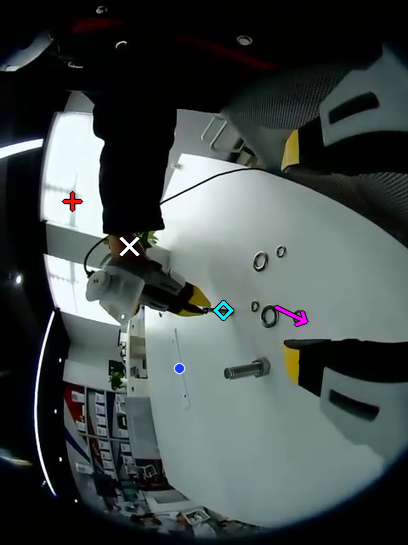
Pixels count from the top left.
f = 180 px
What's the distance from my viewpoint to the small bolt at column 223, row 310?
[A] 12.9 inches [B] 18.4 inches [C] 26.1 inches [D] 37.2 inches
[A] 12.9 inches
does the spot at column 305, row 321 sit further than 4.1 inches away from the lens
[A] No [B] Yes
[B] Yes
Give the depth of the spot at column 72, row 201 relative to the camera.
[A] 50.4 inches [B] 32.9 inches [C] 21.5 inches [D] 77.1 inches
[D] 77.1 inches
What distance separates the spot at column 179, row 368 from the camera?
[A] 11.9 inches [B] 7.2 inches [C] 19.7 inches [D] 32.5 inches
[C] 19.7 inches
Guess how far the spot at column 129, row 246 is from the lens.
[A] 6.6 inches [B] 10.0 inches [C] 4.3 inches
[B] 10.0 inches
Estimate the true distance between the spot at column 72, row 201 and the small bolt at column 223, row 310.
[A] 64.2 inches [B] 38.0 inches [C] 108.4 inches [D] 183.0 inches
[C] 108.4 inches
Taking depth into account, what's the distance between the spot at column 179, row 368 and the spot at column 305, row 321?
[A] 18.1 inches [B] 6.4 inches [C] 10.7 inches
[A] 18.1 inches
